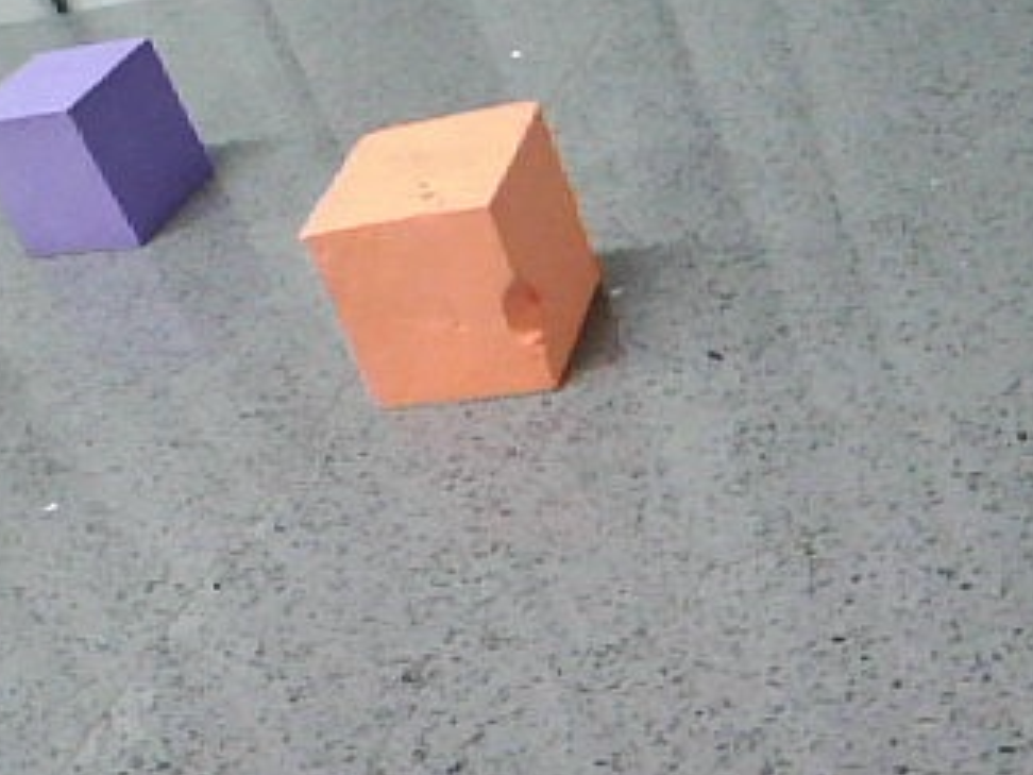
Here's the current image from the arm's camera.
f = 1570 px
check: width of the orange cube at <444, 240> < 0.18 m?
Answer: yes
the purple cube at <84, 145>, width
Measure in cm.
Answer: 8.1
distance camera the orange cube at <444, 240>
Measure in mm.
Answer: 429
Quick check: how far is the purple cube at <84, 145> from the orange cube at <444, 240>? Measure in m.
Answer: 0.235
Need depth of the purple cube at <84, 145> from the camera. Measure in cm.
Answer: 59.5
